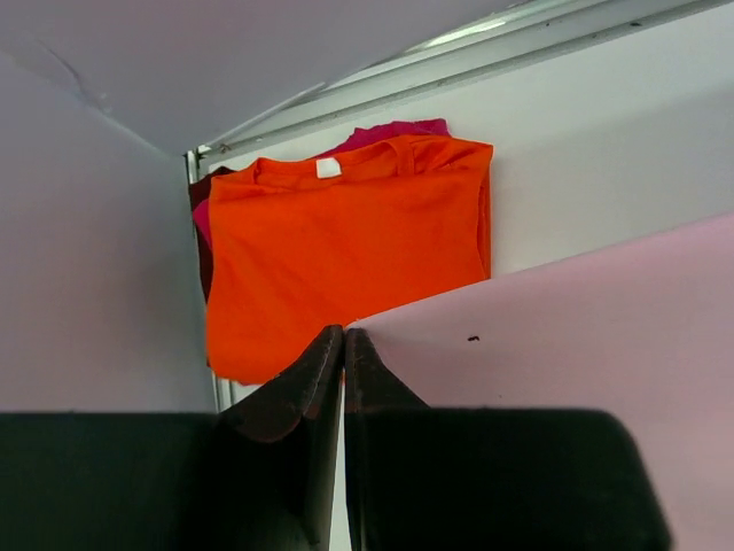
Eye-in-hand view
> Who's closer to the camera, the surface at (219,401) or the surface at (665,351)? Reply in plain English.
It's the surface at (665,351).
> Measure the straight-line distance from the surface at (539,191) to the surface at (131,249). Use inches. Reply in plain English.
Looks like 16.7 inches.
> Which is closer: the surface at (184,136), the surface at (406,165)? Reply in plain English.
The surface at (406,165) is nearer.
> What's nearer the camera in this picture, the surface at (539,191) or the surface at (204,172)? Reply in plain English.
The surface at (539,191) is nearer.
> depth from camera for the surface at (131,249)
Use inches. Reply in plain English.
Its depth is about 18.8 inches.
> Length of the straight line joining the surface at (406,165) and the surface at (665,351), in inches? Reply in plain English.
~11.2 inches
